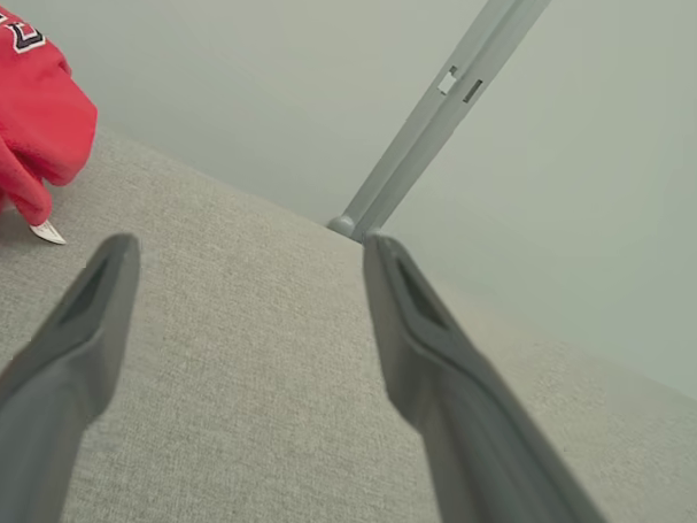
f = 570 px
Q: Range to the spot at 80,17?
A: 584 mm.
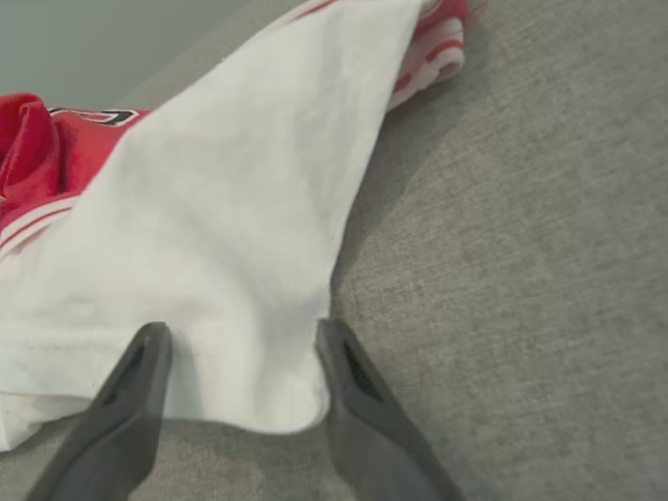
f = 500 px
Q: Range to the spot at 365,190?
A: 143 mm.
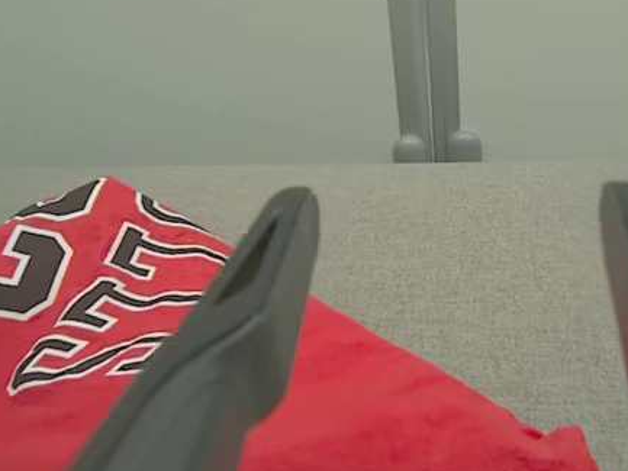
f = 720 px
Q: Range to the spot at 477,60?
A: 715 mm.
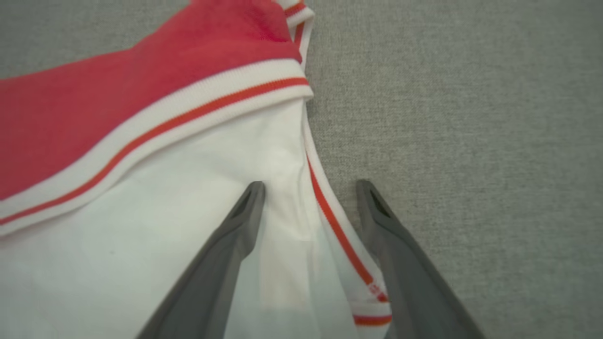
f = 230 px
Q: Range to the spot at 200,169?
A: 100 mm.
